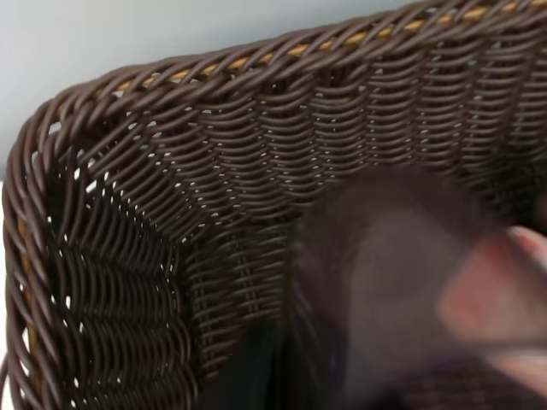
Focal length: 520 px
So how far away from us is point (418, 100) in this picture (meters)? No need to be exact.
0.20 meters.
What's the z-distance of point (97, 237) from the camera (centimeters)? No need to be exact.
Around 19 centimeters.
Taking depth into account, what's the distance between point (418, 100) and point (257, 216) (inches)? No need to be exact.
Close to 3 inches.
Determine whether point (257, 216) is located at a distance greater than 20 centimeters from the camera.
yes
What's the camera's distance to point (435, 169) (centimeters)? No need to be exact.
I'd say 24 centimeters.
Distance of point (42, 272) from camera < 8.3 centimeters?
no
